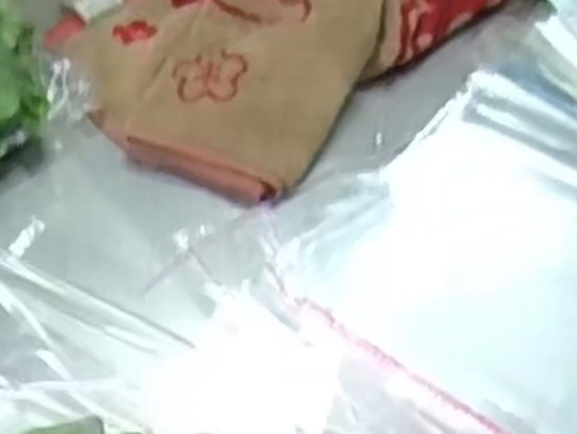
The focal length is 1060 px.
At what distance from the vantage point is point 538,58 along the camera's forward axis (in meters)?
0.68

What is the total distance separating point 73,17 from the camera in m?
0.67

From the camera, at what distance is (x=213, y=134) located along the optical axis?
0.61 metres

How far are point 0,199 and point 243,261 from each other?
0.470 ft

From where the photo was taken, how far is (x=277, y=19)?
2.133 ft

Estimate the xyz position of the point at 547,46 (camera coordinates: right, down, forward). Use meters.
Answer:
(0.160, -0.106, 0.687)

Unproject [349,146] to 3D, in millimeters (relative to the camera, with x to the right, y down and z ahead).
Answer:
(35, -41, 633)

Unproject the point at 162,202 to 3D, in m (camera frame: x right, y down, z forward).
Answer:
(-0.073, -0.009, 0.609)

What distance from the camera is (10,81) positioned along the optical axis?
1.936 feet

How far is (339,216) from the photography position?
0.60 metres

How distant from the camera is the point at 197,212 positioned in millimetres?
601

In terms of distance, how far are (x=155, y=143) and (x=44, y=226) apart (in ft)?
0.26

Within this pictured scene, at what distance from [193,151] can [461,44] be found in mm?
199

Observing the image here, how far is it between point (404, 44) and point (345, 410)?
0.25m

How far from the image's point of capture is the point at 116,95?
24.94 inches

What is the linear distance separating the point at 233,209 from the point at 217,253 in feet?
0.12

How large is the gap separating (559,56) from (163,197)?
0.865 ft

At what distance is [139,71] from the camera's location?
64.0cm
